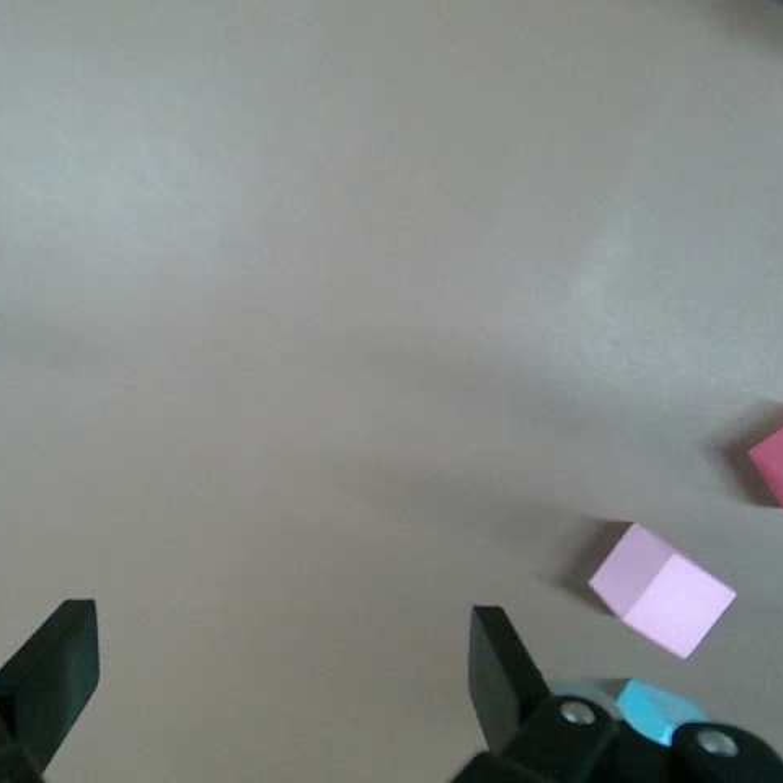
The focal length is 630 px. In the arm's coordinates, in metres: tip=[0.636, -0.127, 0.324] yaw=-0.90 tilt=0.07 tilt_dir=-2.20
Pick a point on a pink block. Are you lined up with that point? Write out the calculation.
Pink block: at (663, 588)
Where the gripper would land: (303, 414)
Gap right in the picture ~ 0.257 m
Gap up in the picture ~ -0.122 m
Picture right, in the arm's axes = (cos(yaw), sin(yaw)) = (cos(-0.90), sin(-0.90)) = (0.622, -0.783)
Picture up, in the arm's axes = (-sin(yaw), cos(yaw)) = (0.783, 0.622)
Move = gap right * picture right + gap up * picture up = 0.257 * (0.622, -0.783) + (-0.122) * (0.783, 0.622) = (0.064, -0.277) m
Goal = tip + move = (0.636, -0.127) + (0.064, -0.277) = (0.700, -0.404) m
Length of the move = sqrt(0.064**2 + (-0.277)**2) = 0.284 m
Lined up (within 0.02 m)? 0.284 >= 0.02, so no
